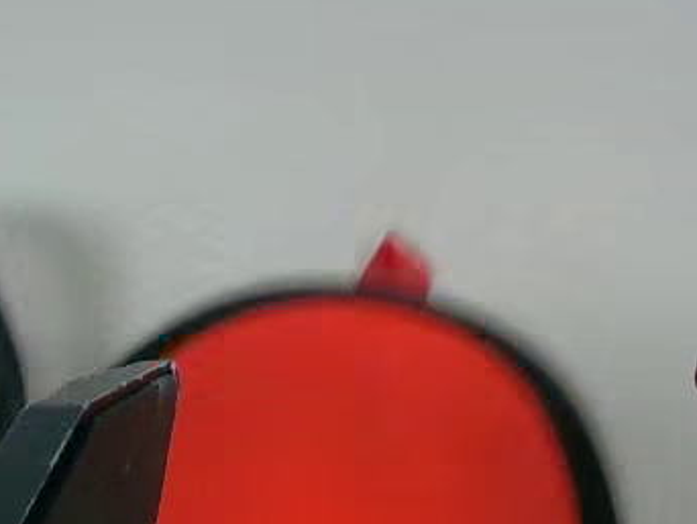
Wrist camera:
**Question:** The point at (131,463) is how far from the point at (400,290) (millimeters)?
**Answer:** 174 millimeters.

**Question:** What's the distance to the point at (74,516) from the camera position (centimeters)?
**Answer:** 6.8 centimeters.

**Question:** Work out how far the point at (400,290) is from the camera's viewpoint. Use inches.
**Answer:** 9.9 inches.

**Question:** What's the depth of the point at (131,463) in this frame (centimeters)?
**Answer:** 8.3 centimeters.

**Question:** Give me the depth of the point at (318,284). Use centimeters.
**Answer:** 25.7 centimeters.

